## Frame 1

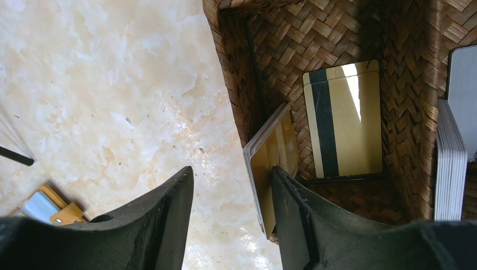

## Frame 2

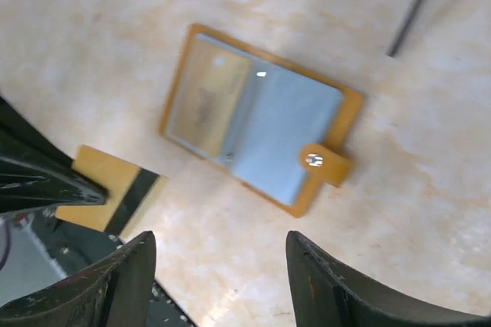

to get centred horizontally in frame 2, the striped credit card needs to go right.
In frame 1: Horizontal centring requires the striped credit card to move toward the left.
